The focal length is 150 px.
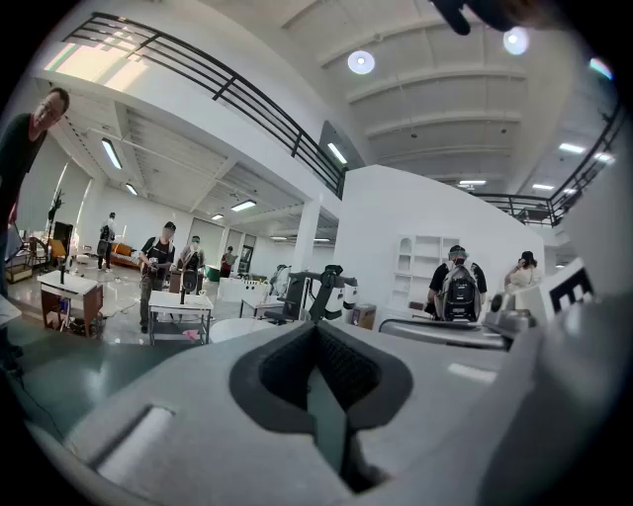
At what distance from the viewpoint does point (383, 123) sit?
3938mm

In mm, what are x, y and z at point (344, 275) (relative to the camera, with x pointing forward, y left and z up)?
(2998, -568, -493)

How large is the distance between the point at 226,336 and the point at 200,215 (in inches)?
228.97

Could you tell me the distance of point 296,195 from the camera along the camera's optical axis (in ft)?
8.367

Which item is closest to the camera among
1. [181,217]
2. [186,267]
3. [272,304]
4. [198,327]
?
[198,327]

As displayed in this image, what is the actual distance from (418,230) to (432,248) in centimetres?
42.3

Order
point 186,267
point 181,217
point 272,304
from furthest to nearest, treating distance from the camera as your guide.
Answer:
point 181,217
point 186,267
point 272,304

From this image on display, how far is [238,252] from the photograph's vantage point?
17.628 feet

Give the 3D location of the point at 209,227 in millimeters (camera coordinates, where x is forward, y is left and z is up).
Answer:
(4979, 4136, 903)

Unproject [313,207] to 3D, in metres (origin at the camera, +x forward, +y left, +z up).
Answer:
(2.678, 0.072, 0.816)

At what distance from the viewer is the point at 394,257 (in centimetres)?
248.1

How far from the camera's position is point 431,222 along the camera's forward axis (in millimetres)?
2229

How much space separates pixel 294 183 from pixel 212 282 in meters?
5.676

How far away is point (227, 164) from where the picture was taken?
1901 millimetres

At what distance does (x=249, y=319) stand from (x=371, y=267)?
2274 mm

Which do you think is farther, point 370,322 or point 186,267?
point 186,267

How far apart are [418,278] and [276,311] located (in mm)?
2309

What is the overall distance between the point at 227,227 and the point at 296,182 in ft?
13.418

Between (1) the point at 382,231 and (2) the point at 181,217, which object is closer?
(1) the point at 382,231

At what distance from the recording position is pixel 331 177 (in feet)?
10.982

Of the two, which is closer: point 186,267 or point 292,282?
point 292,282

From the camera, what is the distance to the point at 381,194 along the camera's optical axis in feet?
9.587

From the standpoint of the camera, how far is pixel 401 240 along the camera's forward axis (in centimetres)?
231.6
